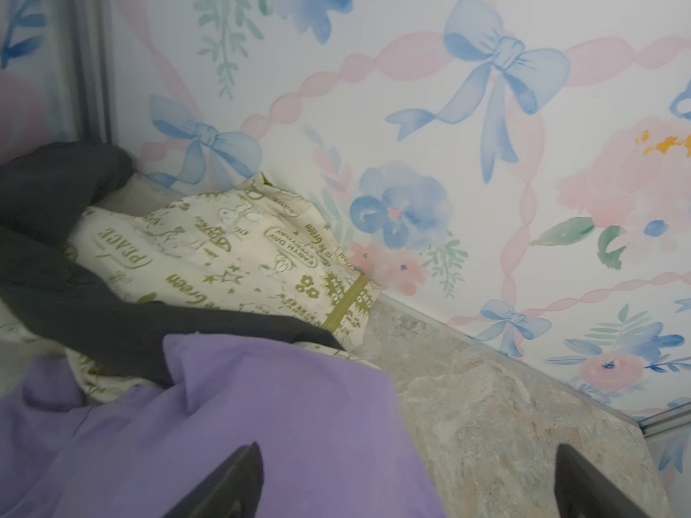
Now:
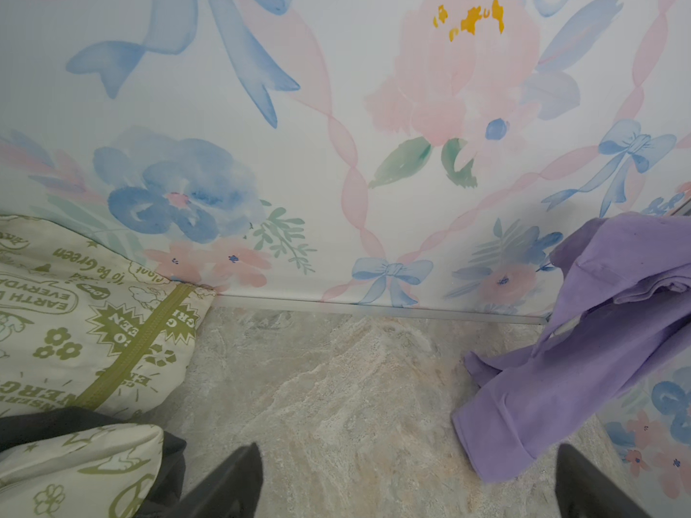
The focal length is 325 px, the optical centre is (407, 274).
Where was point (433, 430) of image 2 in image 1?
[525, 474]
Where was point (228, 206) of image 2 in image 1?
[423, 228]
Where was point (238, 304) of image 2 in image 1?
[391, 303]
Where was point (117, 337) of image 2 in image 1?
[333, 295]
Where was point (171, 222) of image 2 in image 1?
[380, 228]
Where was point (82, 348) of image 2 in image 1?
[319, 294]
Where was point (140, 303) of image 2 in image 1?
[344, 277]
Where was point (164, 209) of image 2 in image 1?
[382, 217]
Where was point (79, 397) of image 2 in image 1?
[323, 325]
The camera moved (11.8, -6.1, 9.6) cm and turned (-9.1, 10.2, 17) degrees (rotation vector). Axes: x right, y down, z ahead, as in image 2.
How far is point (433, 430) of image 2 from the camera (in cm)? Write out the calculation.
In image 1: (525, 474)
Lens distortion: small, but non-square pixels can throw off triangulation
Estimated depth: about 48.6 cm
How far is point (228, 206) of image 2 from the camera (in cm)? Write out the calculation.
In image 1: (423, 228)
Lens distortion: small
Without the rotation = (423, 228) rotated by (9.1, -10.2, -17) degrees = (342, 179)
Disparity in x = 342 - 228 = 114 px
Pixels from centre = 342 - 407 = -65 px
Depth = (focal length * move right - pixels from centre * move ahead) / disparity = (325 * 11.8 - (-65) * 9.6) / 114 = (3835 - (-624)) / 114 = 4459 / 114 = 39.1 cm
